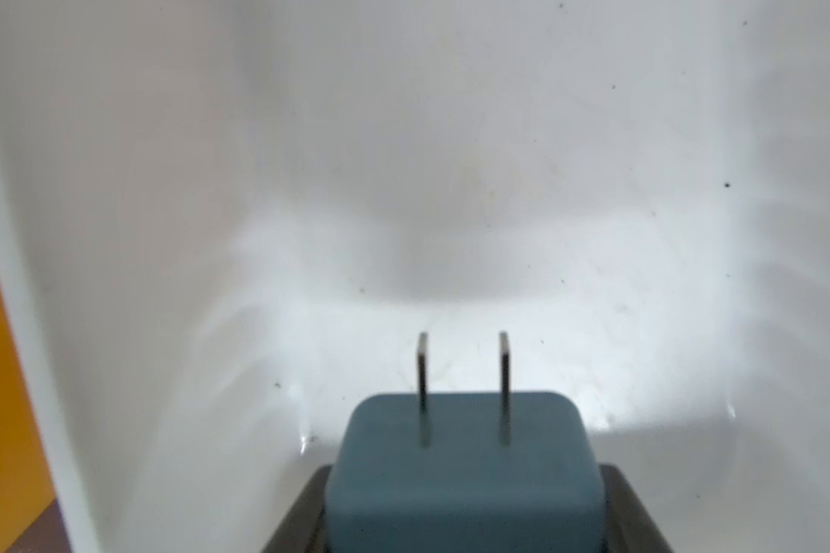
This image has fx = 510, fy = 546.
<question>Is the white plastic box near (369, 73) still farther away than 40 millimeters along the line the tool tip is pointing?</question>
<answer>Yes</answer>
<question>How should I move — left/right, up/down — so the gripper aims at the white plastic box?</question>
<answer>Left 27 millimeters / up 57 millimeters</answer>
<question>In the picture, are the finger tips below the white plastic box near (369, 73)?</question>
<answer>Yes</answer>
